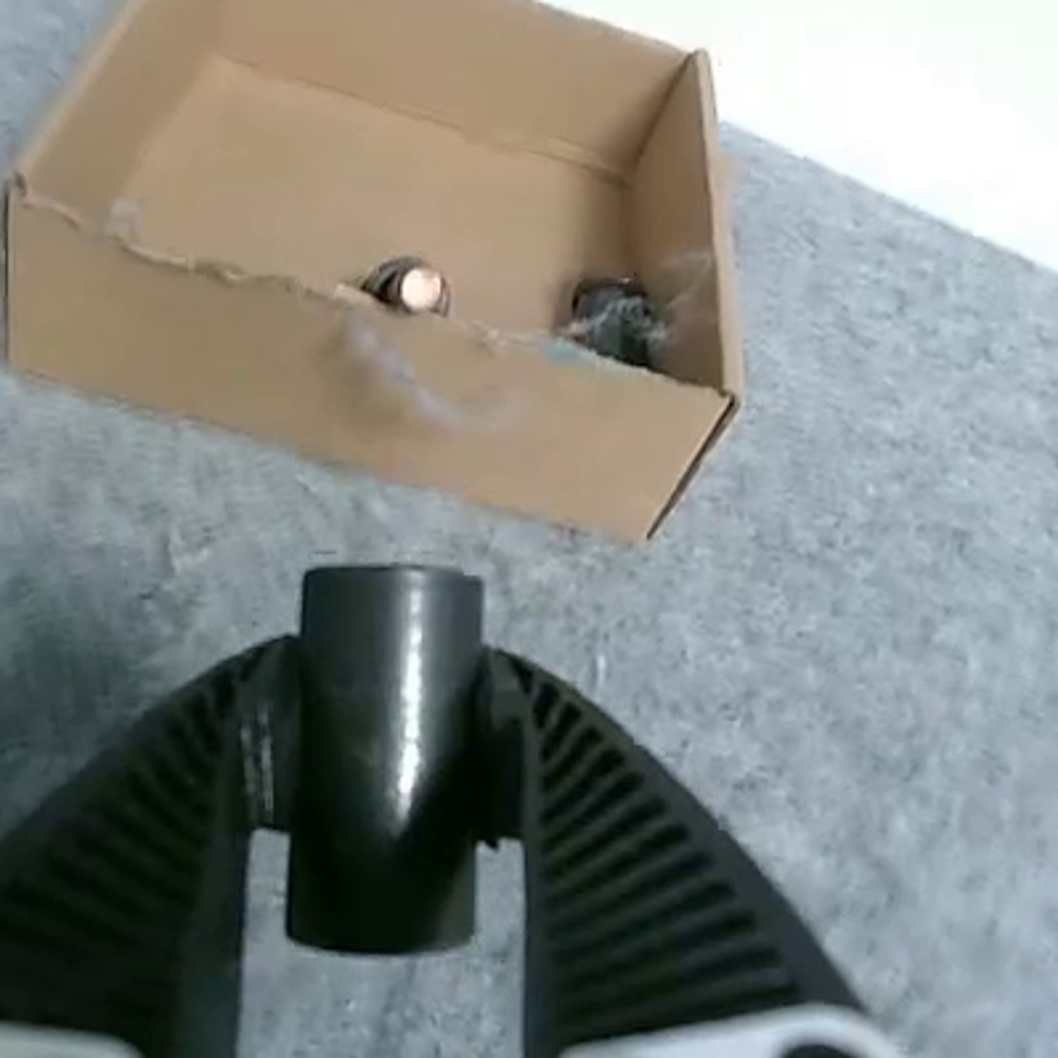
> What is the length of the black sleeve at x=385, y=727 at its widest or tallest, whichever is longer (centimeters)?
4 cm
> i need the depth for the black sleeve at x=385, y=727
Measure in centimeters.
12 cm
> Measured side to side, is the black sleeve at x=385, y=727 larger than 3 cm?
no
